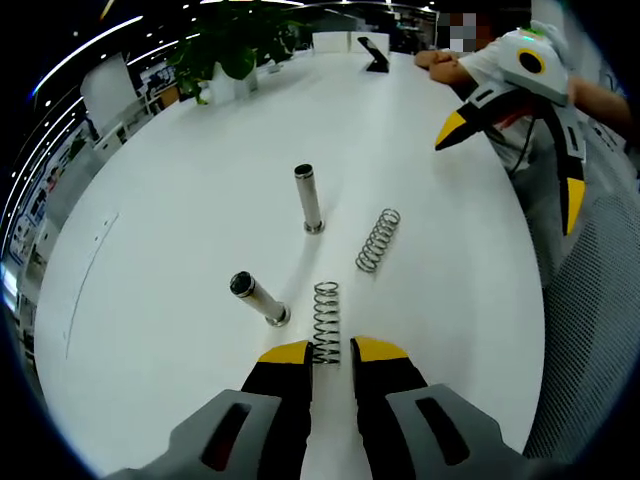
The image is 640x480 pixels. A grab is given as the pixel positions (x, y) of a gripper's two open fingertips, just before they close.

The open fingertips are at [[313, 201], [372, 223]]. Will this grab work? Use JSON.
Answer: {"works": false, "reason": "finger_hits_object"}

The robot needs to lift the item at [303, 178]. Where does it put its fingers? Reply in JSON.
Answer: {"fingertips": [[283, 193], [338, 214]]}

